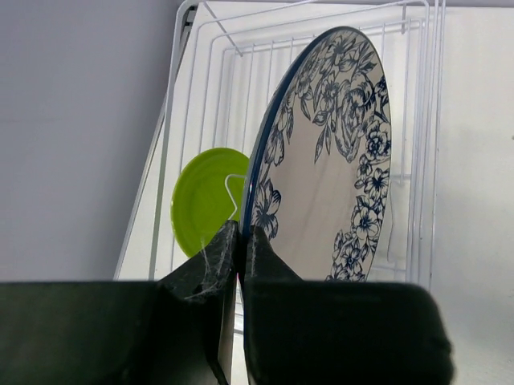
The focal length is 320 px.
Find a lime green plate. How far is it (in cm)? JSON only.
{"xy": [202, 204], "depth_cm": 37.0}
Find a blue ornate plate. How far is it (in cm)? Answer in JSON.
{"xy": [316, 188], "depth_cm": 19.8}
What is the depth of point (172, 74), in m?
0.557
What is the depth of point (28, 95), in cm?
40.4
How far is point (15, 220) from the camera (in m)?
0.431
